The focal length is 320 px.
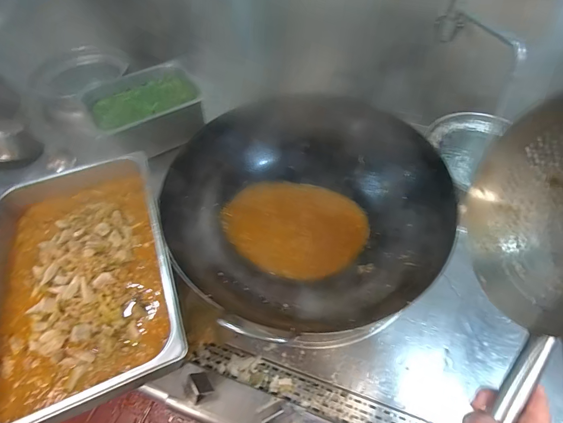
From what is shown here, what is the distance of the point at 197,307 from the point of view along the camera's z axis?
31.21 inches

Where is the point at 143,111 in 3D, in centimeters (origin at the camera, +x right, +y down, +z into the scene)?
(-40.4, -29.6, 97.4)

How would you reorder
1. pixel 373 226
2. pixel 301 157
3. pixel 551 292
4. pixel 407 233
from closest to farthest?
pixel 551 292, pixel 407 233, pixel 373 226, pixel 301 157

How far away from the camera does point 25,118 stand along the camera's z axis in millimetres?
1031

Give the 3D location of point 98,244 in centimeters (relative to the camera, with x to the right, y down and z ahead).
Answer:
(-37.6, 6.9, 69.1)

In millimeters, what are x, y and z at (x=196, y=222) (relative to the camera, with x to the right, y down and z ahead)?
(-178, 24, 694)

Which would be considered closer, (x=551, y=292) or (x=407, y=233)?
(x=551, y=292)

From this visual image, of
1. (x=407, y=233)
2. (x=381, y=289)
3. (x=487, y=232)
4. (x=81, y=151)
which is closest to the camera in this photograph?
(x=487, y=232)

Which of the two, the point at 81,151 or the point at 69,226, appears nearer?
the point at 69,226

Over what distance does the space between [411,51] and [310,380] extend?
1011mm

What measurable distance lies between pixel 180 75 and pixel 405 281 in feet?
2.824

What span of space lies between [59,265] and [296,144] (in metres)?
0.587

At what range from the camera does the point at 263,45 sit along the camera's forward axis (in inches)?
40.80

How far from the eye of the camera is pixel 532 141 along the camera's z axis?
0.414 meters

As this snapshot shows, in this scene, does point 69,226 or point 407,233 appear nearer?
point 407,233

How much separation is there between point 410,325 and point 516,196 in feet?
1.251

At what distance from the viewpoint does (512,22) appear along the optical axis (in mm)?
1653

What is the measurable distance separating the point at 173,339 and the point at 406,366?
0.478 m

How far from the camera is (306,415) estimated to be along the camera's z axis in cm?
57.3

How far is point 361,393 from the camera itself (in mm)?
645

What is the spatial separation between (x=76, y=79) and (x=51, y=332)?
3.409ft

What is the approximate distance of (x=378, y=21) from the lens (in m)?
0.986

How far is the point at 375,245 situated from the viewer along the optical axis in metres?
0.693
